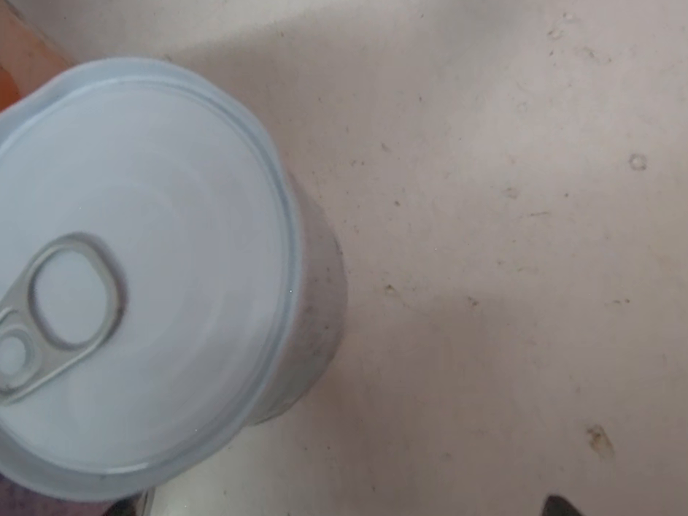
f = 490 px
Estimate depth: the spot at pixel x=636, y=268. Seen from the camera, the spot at pixel x=636, y=268 lies at a depth of 13.4 centimetres.
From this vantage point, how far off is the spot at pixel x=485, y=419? The distance from the camera to the spot at pixel x=485, y=419 is 13.4 centimetres.
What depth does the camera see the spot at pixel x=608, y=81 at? The distance from the camera to the spot at pixel x=608, y=81 is 14.1 centimetres.
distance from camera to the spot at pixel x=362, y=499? The z-distance from the camera to the spot at pixel x=362, y=499 is 13.6 centimetres.
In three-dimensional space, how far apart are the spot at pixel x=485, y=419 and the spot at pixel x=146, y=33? The distance of the spot at pixel x=485, y=419 from the spot at pixel x=146, y=33 is about 15.7 centimetres.
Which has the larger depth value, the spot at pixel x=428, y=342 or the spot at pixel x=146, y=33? Of the spot at pixel x=428, y=342 and the spot at pixel x=146, y=33, the one with the larger depth is the spot at pixel x=146, y=33.
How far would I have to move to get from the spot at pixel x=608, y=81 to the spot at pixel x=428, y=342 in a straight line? Taking depth into account, the spot at pixel x=608, y=81 and the spot at pixel x=428, y=342 are 8.6 centimetres apart.
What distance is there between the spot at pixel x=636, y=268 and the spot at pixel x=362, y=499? The distance separating the spot at pixel x=636, y=268 and the spot at pixel x=362, y=499 is roughly 9.4 centimetres.
